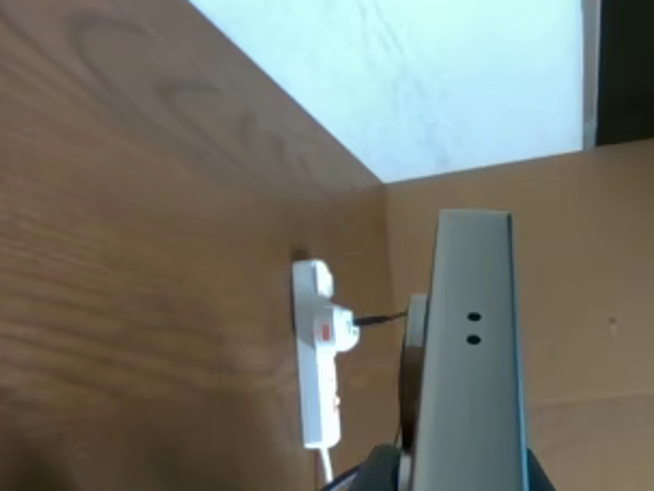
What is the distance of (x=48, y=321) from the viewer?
450mm

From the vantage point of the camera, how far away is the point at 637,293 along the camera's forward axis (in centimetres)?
104.6

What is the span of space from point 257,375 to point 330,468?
0.207m

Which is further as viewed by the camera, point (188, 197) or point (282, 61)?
point (282, 61)

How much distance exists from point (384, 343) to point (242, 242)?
1.579 feet

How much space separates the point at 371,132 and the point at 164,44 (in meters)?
0.453

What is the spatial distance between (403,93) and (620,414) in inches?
23.35

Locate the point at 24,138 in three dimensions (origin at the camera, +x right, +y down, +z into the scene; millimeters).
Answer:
(-177, -64, 454)

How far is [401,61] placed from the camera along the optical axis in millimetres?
822

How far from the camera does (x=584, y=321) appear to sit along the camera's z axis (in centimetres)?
107.3

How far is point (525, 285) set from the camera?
1121 mm

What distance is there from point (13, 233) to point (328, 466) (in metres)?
0.497

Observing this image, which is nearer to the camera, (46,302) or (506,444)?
(506,444)

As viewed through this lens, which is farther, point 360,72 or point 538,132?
point 538,132

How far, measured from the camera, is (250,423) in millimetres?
676

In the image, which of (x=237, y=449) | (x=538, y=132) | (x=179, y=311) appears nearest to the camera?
(x=179, y=311)

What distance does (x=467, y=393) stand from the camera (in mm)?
83

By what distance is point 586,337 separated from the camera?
3.502 feet

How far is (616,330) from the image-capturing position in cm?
105.1

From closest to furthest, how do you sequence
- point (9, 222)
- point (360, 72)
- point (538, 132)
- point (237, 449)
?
point (9, 222), point (237, 449), point (360, 72), point (538, 132)

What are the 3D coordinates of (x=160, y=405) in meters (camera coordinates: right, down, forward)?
(-0.119, 0.118, 0.545)

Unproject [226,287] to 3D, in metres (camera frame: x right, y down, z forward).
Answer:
(-0.088, 0.038, 0.668)

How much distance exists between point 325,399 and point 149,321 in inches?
11.86
